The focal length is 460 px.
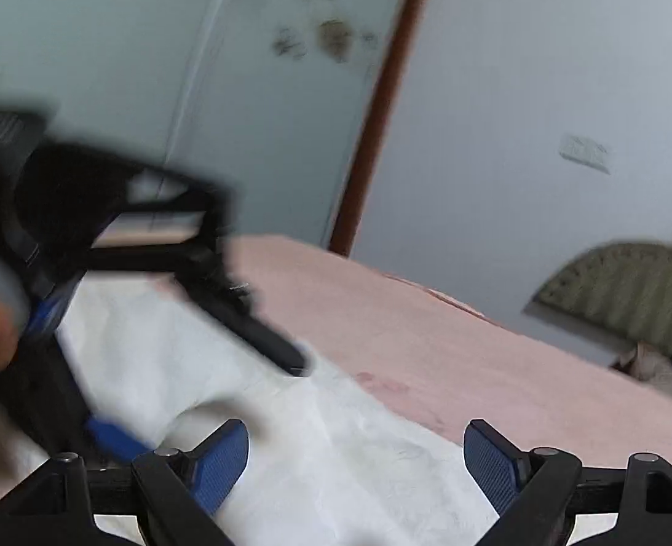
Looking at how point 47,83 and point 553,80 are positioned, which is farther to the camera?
point 553,80

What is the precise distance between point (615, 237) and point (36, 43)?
1.63 metres

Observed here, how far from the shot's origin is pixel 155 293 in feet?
1.29

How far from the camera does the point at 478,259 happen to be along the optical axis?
1.52 m

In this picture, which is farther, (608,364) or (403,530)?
(608,364)

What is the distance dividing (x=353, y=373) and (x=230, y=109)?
99.5 cm

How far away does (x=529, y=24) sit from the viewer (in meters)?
1.40

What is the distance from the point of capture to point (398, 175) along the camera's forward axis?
167.3 cm

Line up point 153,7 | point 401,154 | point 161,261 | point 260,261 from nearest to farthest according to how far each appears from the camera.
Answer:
point 161,261 < point 260,261 < point 153,7 < point 401,154

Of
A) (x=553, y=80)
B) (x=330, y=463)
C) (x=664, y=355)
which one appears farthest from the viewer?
(x=553, y=80)

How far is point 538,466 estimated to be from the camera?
8.8cm

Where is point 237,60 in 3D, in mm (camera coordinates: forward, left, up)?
(1119, 268, 574)

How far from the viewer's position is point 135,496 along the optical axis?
0.07 m

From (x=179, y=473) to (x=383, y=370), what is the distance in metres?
0.34

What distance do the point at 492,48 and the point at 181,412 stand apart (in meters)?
1.66

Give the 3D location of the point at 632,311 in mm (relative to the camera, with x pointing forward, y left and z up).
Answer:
(1201, -917, -98)

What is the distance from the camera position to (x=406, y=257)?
1662mm

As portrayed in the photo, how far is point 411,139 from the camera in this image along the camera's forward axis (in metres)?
1.64

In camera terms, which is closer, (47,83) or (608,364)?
(47,83)

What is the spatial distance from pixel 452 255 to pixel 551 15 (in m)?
0.99

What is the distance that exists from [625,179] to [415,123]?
77.8 cm

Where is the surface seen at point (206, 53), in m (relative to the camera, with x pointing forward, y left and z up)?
(1.035, 0.328, 0.561)

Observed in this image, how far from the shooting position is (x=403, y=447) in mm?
235
